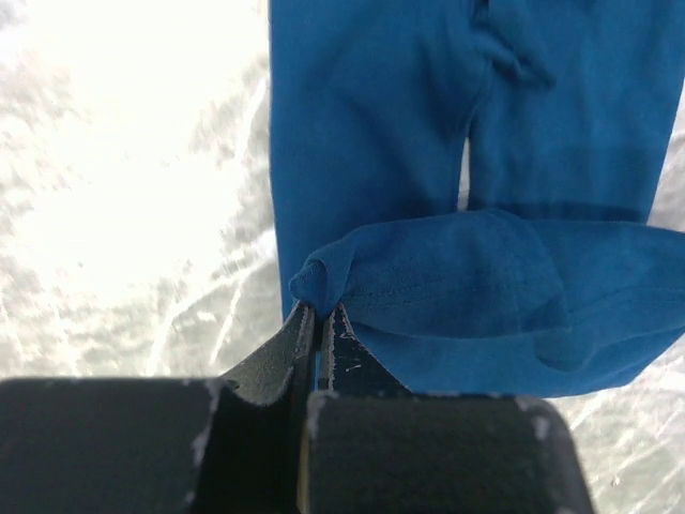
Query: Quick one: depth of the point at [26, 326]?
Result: Depth: 0.212 m.
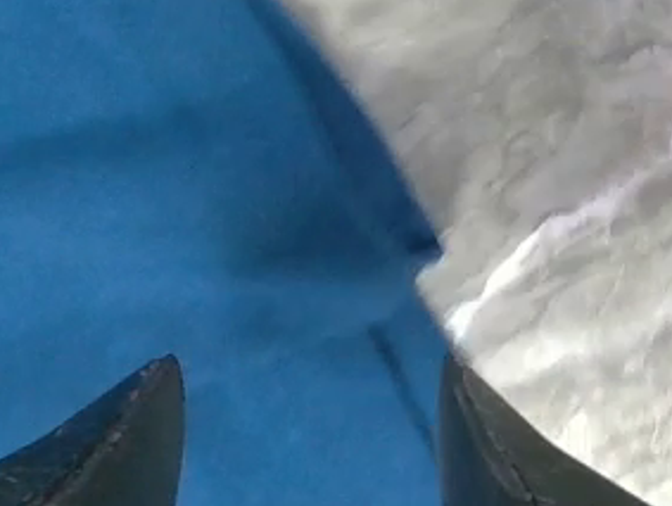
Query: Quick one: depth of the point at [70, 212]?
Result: Depth: 0.167 m.
